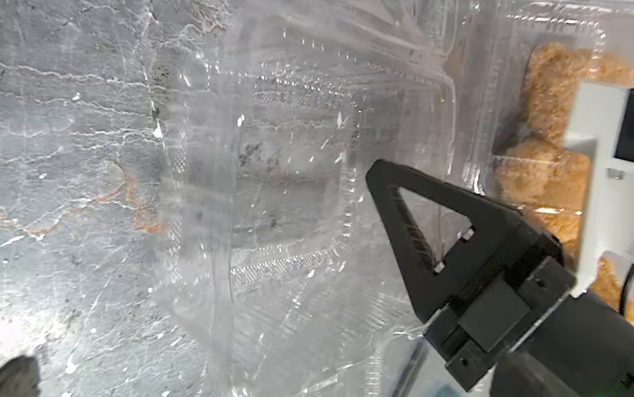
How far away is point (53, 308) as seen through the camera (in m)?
0.174

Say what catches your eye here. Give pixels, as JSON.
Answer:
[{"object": "clear plastic clamshell container", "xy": [252, 172]}]

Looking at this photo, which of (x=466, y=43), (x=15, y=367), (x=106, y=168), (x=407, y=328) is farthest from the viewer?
(x=407, y=328)

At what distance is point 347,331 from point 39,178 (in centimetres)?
27.2

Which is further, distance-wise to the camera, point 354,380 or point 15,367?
point 354,380

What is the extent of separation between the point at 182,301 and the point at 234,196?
0.172 feet

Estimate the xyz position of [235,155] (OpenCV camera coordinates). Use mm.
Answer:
(-41, -21, 223)

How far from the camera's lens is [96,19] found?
148 millimetres

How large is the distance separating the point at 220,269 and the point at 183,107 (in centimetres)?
8.6

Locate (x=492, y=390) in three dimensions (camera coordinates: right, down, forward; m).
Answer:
(0.036, 0.036, 0.109)

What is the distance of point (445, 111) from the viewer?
15.70 inches

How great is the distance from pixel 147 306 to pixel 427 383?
0.437m

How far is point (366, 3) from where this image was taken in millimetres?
266

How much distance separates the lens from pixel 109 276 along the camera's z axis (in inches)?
7.44

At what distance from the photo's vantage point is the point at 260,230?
10.08 inches

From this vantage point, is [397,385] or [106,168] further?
[397,385]

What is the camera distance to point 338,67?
0.266 meters

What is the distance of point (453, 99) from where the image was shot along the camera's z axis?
0.404 meters
